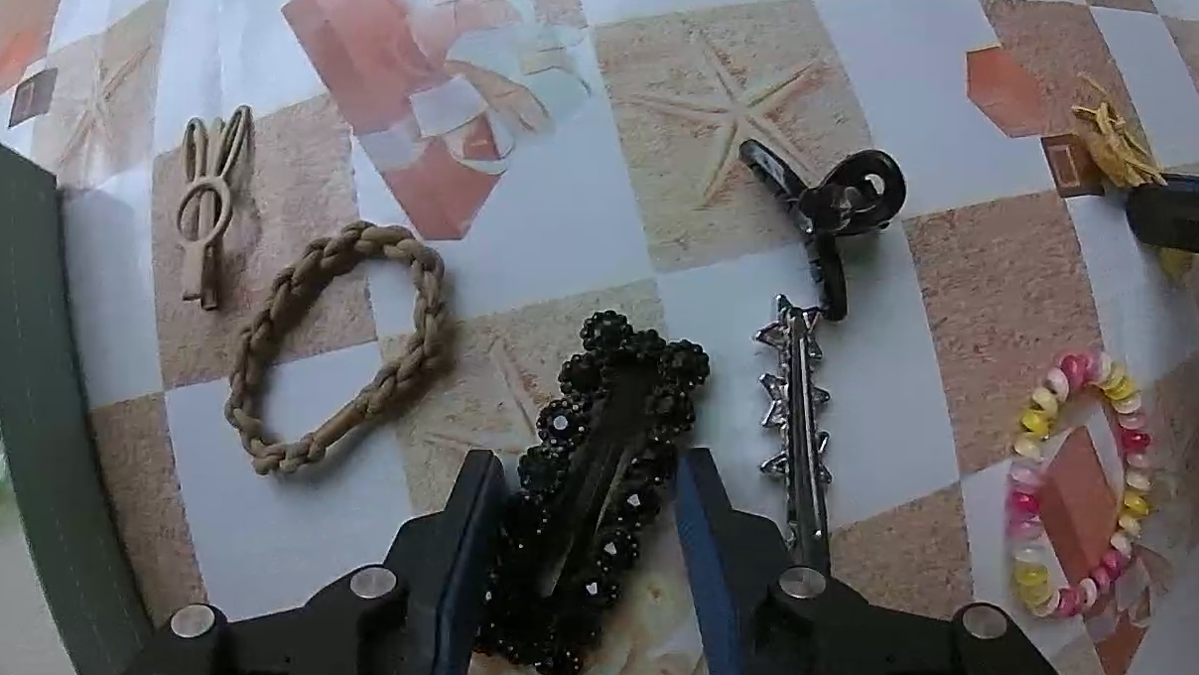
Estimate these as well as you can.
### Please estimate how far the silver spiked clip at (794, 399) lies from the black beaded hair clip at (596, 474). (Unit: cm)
Close to 4.6 centimeters.

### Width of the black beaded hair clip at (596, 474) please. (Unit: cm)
That'd be about 2.9 centimeters.

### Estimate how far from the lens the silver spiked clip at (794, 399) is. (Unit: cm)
Approximately 12.7 centimeters.

